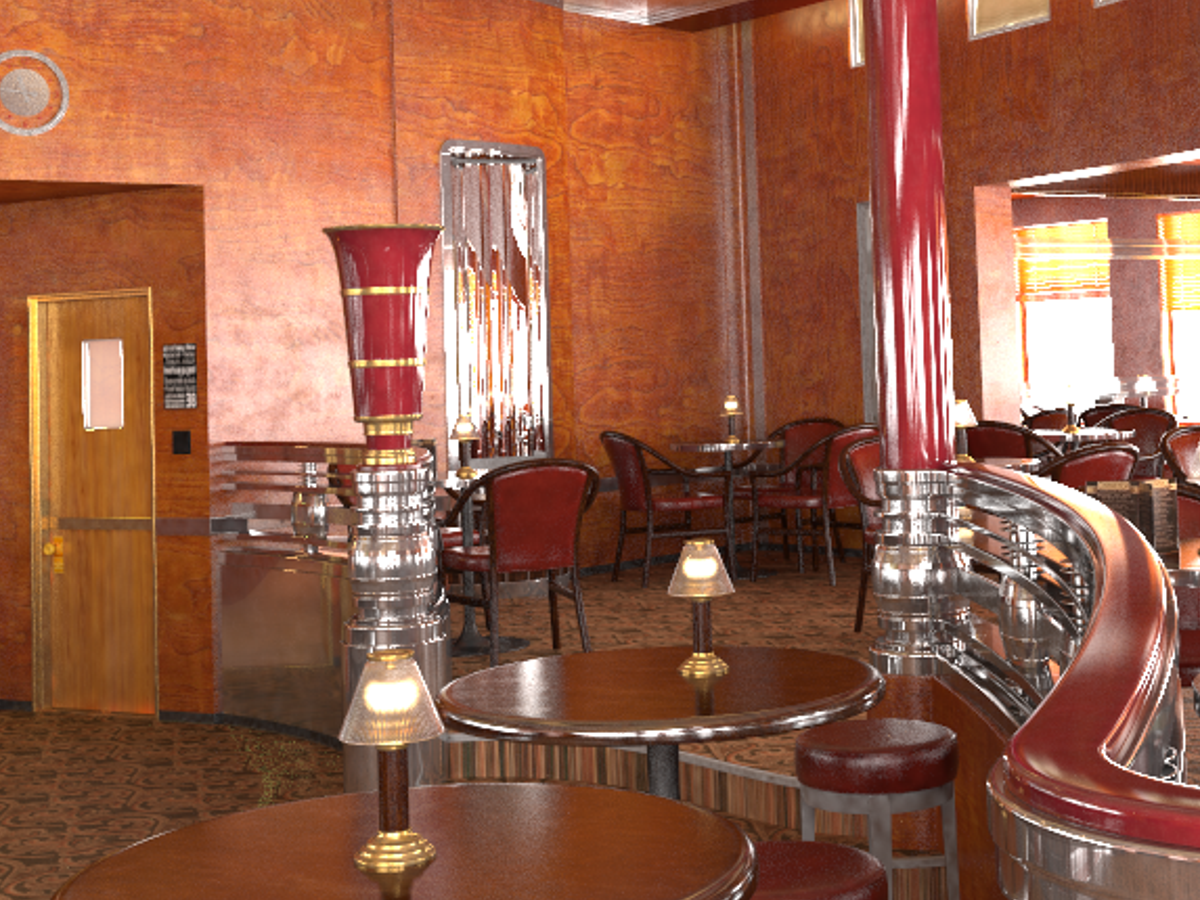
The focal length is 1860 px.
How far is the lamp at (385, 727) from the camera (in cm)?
229.8
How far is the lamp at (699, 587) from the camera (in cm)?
361.2
